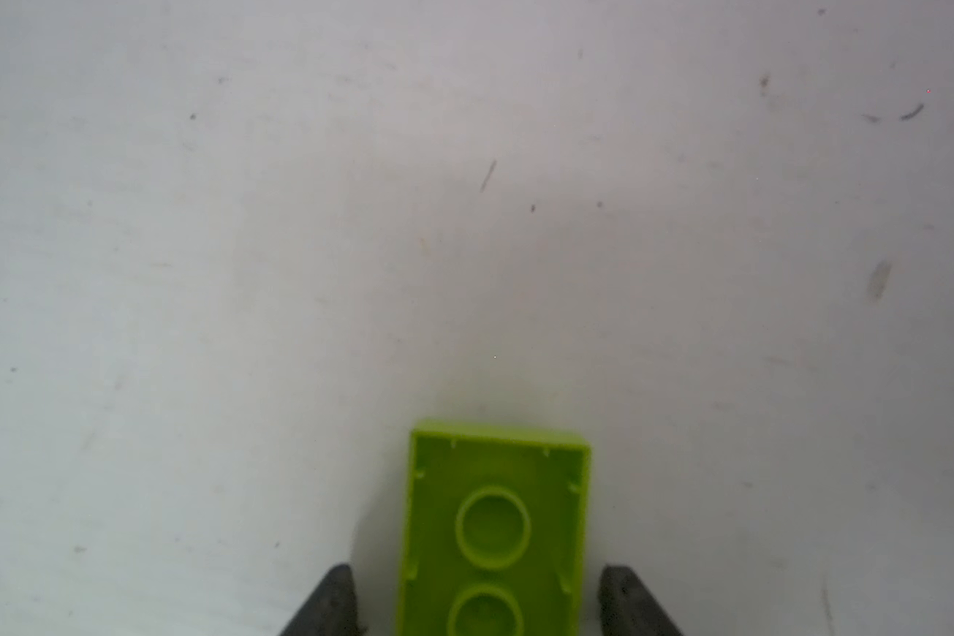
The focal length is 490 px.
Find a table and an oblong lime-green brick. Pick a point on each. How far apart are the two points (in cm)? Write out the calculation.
Table: pixel (145, 180), depth ≈ 9.5 cm
Oblong lime-green brick: pixel (493, 628), depth ≈ 8.6 cm
Difference in the image plane ≈ 10.1 cm
Depth difference = 9.5 - 8.6 = 0.9 cm
Distance = √(difference in the image plane² + depth difference²) = √(10.1² + 0.9²) = 10.1 cm
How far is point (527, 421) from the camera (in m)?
0.097
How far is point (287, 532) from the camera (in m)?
0.096
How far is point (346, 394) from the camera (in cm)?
9.6
